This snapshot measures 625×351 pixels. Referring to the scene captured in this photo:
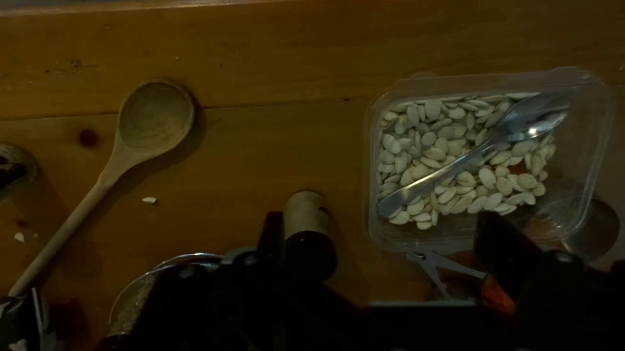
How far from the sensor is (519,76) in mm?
310

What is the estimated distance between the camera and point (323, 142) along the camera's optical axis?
33.1 centimetres

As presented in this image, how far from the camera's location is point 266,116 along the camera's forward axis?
1.050 feet

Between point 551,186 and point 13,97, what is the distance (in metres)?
0.473

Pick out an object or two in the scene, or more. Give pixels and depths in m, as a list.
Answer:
- spice jar (308, 226): 0.283 m

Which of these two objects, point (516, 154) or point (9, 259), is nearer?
point (516, 154)

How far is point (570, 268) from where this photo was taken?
0.110m

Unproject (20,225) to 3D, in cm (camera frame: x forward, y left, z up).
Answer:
(35.6, 29.1, -4.7)

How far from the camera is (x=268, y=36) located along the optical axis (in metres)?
0.295

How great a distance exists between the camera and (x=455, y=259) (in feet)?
1.188

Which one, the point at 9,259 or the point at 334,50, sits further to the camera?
the point at 9,259

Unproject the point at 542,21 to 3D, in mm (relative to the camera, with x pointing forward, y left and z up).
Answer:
(296, -188, 130)

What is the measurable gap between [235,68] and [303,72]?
58mm

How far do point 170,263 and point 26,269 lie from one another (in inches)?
5.74

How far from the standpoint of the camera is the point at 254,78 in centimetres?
30.7

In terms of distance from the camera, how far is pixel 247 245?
14.63 inches

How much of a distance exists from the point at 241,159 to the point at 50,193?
0.188 m
